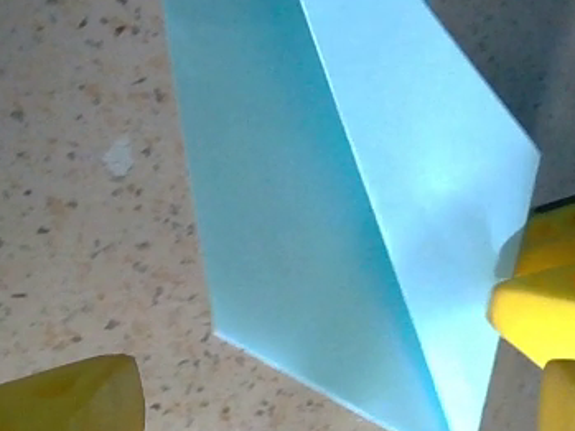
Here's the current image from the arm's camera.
Check whether the end effector's approach axis comes within 20 mm of the light-blue paper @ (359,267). (yes/no) No.
How far forward along the gripper's axis does the light-blue paper sit relative to the gripper's fingertips? 109 mm.
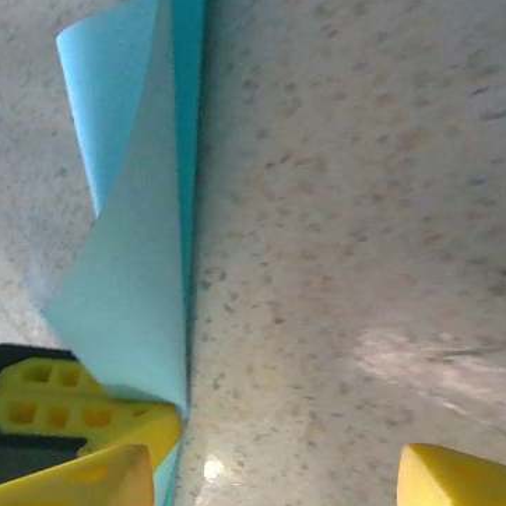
How far forward along the gripper's axis does the teal-looking paper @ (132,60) sit relative to the gripper's fingertips? 107 mm.
